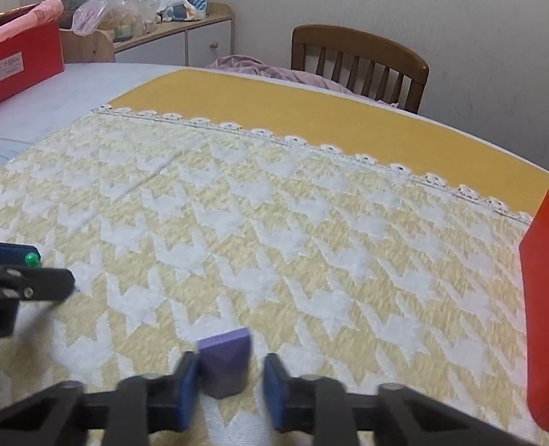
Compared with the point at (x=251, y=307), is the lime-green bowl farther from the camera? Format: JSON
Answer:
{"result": null}
distance from camera to the block in cm? Format: JSON
Answer:
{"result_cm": 13.2}
